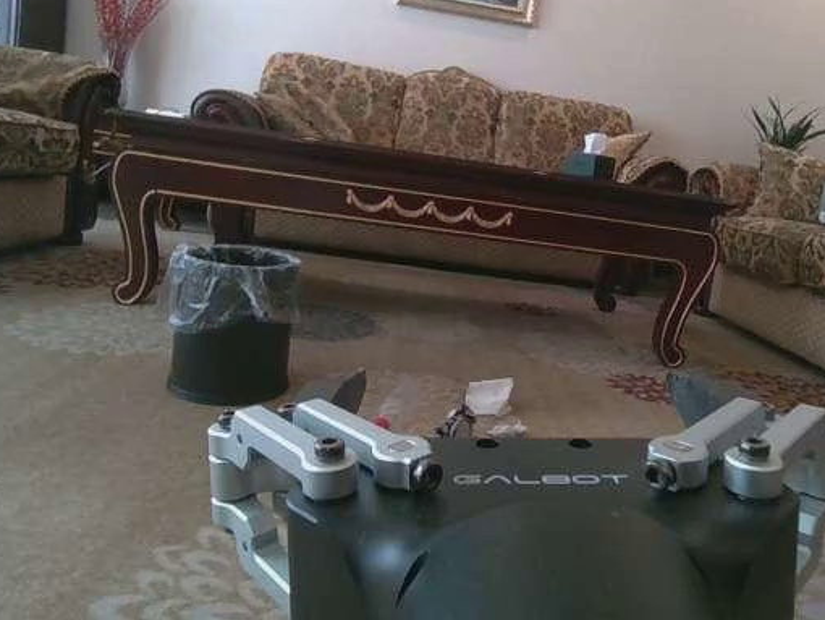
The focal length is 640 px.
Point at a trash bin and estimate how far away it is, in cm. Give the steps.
Location: (230, 297)
Edge pixels: (168, 321), (289, 329)
Apparent size = sqrt((289 - 168)^2 + (329 - 321)^2) = 121 px
Actual size: about 21.5 cm
Distance from the camera = focal length * actual size / apparent size = 640 * 21.5 / 121 = 113.7 cm
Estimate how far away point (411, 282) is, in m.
2.564
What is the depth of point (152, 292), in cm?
180.9
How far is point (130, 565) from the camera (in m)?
0.702
